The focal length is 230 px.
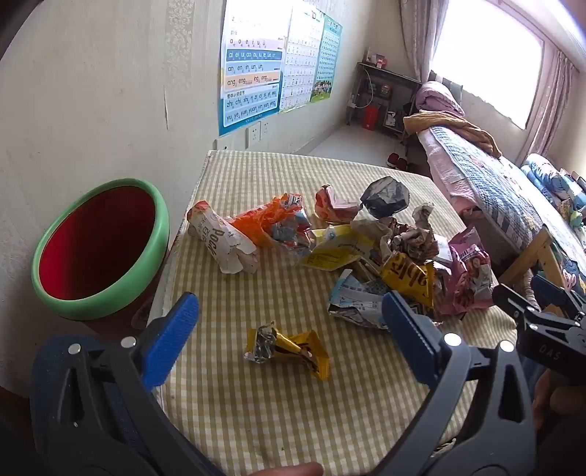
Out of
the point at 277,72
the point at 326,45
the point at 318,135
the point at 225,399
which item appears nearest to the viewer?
the point at 225,399

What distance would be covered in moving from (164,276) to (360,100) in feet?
8.305

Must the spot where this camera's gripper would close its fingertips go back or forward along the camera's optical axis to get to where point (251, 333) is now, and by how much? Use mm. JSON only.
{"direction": "forward", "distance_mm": 61}

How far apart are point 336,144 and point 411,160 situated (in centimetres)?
62.4

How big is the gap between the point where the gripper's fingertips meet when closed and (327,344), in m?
0.112

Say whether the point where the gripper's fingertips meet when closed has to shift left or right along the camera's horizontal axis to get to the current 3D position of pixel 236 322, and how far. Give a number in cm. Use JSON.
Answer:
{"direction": "left", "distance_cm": 5.5}

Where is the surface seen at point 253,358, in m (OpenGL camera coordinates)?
(-0.035, -0.117, -0.180)

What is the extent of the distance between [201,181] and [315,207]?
202mm

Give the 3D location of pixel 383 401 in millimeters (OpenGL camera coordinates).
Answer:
(89, -166, -157)

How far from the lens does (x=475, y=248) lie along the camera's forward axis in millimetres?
236

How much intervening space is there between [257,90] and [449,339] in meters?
0.870

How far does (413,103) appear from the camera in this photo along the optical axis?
180.0cm

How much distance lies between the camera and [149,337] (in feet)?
0.215

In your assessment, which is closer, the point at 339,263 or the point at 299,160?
the point at 339,263

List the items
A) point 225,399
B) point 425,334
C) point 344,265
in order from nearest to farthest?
point 425,334, point 225,399, point 344,265

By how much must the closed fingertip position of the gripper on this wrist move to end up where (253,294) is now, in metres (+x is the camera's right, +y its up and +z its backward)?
(-0.040, -0.035, -0.102)

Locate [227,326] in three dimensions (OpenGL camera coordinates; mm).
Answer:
(-63, -96, -202)

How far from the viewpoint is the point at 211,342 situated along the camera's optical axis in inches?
7.36

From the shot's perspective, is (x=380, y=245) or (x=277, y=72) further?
(x=277, y=72)

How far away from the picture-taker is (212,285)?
9.15 inches

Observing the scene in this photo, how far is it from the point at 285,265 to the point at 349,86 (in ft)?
7.187

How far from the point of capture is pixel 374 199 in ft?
0.877

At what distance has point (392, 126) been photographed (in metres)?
2.106

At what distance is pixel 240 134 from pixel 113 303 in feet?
2.342

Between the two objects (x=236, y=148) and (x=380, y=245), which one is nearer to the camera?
(x=380, y=245)

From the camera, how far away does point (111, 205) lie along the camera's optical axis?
30.7cm

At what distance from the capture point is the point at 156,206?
26.1 cm
